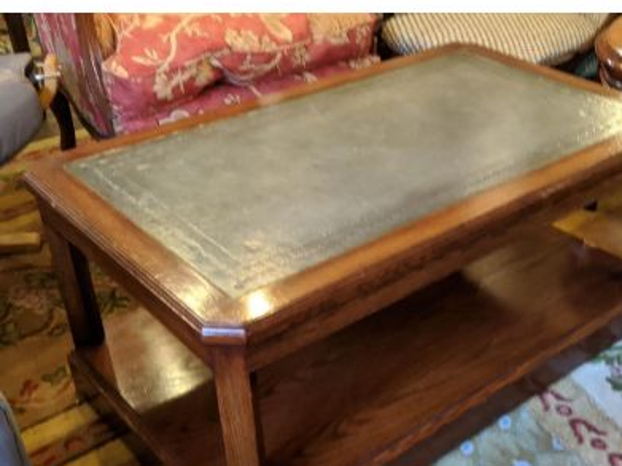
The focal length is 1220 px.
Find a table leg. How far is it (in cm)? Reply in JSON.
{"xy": [241, 431], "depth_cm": 184.5}
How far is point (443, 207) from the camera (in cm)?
196.7
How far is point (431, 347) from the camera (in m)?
2.255
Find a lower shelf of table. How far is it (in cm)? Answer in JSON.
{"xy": [373, 382], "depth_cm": 217.8}
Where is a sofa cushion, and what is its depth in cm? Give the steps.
Pixel: (220, 54)
Endpoints: (102, 70), (373, 29)
Apparent size = √((373 − 102)² + (70 − 29)²) = 274 px
True size ≈ 58.6 cm
Depth = focal length × true size ÷ apparent size = 1220 × 58.6 ÷ 274 = 260.9 cm
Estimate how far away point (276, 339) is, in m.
1.787
